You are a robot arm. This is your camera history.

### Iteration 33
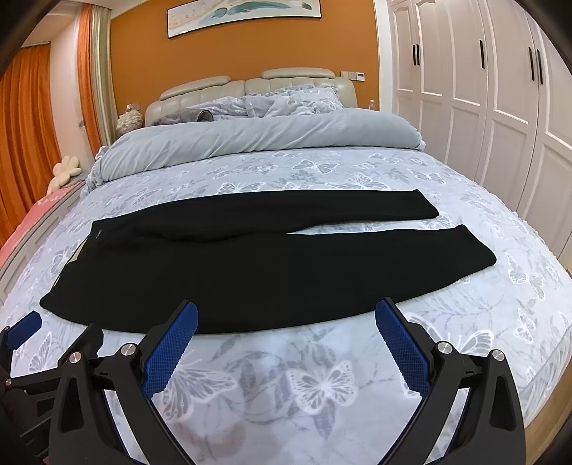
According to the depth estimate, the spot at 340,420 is 6.1 inches from the camera.
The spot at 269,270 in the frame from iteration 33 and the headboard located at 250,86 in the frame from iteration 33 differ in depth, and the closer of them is the spot at 269,270 in the frame from iteration 33.

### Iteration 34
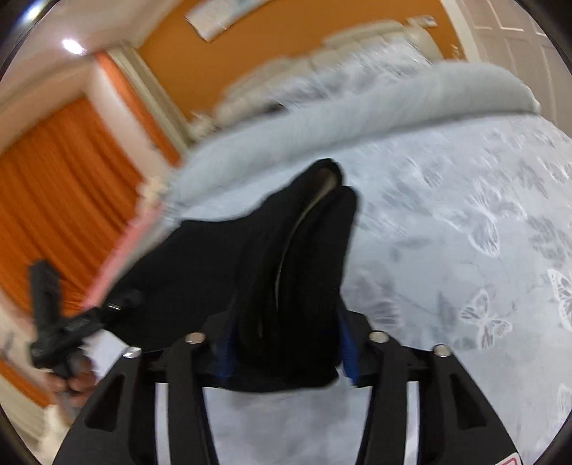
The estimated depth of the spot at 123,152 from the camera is 73.2 inches.
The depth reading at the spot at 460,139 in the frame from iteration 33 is 44.0 inches.
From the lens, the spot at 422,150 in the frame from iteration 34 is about 16.9 inches away.
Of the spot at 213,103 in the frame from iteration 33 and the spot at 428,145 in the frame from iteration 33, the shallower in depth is the spot at 213,103 in the frame from iteration 33.
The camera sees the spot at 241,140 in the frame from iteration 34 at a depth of 35.2 inches.
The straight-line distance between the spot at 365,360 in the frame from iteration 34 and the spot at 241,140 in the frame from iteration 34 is 38.7 inches.
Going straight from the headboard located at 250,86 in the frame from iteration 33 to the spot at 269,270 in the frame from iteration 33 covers 70.6 inches.
